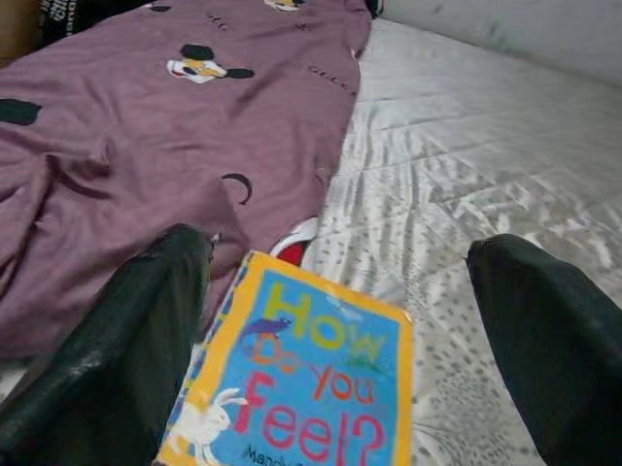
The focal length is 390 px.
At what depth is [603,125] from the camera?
0.929 metres

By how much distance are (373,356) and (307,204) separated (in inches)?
6.71

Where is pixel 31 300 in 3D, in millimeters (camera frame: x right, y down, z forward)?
(-180, 46, 257)

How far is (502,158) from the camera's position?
685mm

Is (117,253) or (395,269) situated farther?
(395,269)

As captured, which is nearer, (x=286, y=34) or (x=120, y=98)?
(x=120, y=98)

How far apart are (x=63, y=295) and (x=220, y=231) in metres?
0.122

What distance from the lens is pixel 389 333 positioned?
0.352 m

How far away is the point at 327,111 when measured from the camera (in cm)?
61.5

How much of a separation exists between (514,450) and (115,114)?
1.760 feet

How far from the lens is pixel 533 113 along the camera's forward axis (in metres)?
0.893

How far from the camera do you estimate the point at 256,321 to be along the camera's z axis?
0.315 metres

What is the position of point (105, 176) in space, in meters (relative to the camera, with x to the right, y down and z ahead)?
(-0.170, -0.045, 0.330)

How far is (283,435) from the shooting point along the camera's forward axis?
0.260 m

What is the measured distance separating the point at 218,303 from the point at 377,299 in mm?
149

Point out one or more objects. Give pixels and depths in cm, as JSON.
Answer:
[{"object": "book", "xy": [300, 388], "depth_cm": 28.8}]

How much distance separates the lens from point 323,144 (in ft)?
1.746

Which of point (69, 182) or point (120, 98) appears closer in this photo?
point (69, 182)
